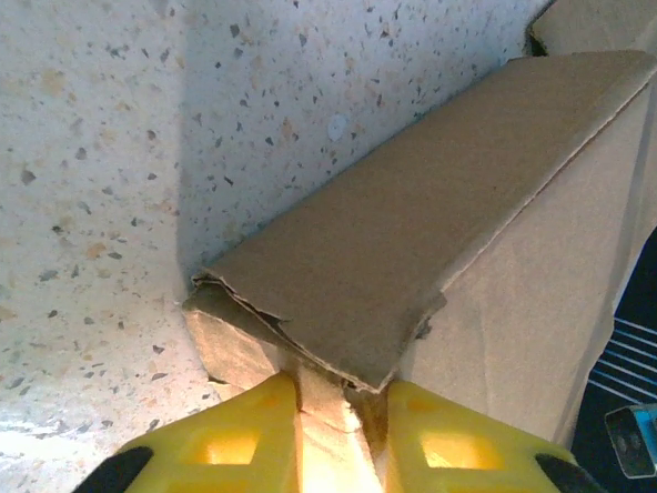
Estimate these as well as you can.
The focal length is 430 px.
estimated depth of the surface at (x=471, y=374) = 11.9 cm
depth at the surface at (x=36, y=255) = 8.0 cm
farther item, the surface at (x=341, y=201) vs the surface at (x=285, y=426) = the surface at (x=341, y=201)
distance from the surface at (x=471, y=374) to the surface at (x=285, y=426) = 6.7 cm
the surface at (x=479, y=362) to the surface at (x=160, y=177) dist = 9.6 cm
